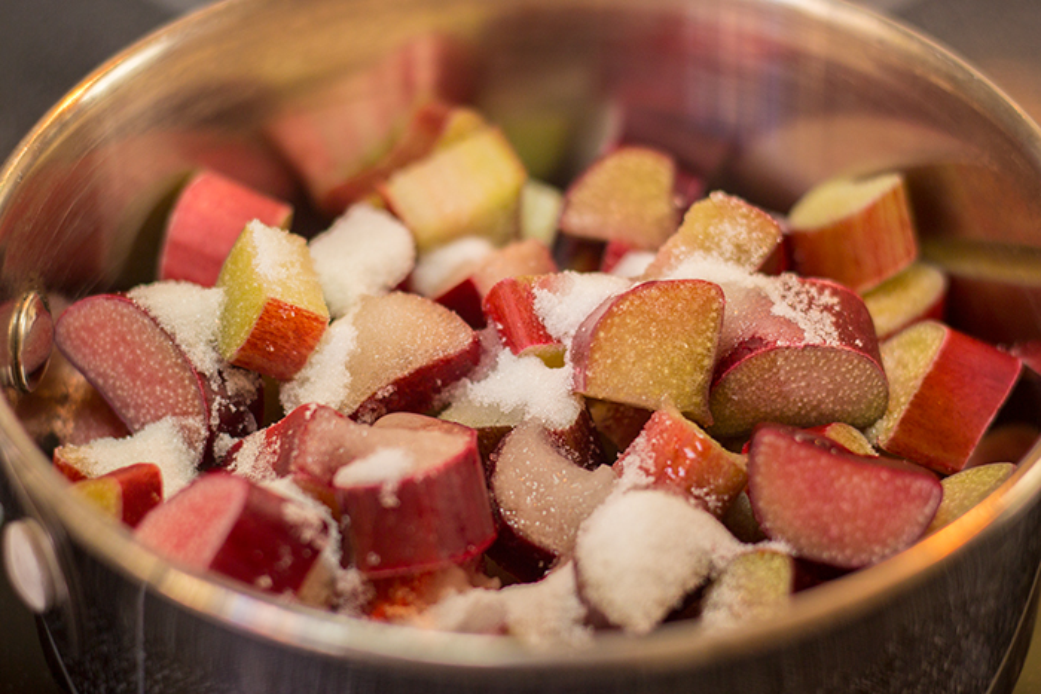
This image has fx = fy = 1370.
What would the rhubarb skin at column 836, row 498 measure tip to tip? In inches, please. Round it.
approx. 1 in

